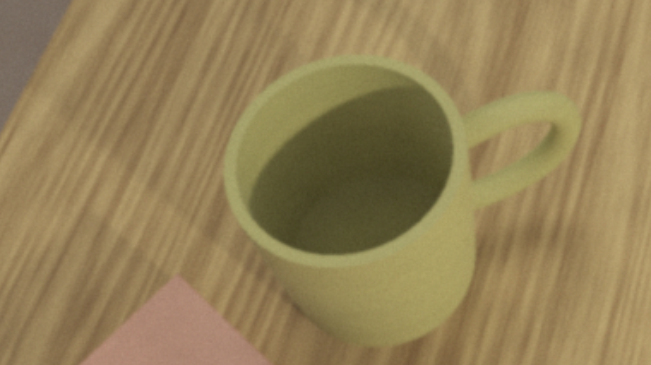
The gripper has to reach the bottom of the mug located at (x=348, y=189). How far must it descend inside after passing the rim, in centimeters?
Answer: 6.7 cm.
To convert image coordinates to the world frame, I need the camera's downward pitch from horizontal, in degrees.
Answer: 58°.
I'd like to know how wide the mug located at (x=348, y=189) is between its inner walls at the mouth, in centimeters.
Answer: 6.7 cm.
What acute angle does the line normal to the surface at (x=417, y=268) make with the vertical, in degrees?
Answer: 88°.
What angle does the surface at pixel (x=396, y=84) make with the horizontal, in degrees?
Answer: 89°.
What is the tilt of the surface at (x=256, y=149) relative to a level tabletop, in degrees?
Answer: 89°.
